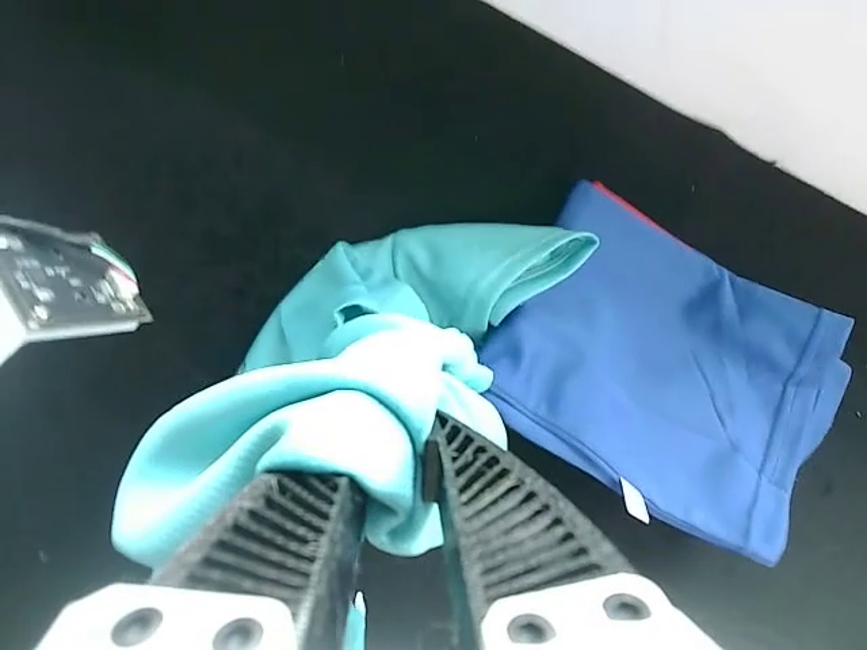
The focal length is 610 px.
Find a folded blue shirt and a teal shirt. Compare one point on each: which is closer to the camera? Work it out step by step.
Folded blue shirt: pixel (678, 393), depth ≈ 33.1 cm
Teal shirt: pixel (366, 393), depth ≈ 12.3 cm
Depths: 12.3 < 33.1
Closer: teal shirt
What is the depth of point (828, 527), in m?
0.359
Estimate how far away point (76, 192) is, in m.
0.325
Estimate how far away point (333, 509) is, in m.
0.098
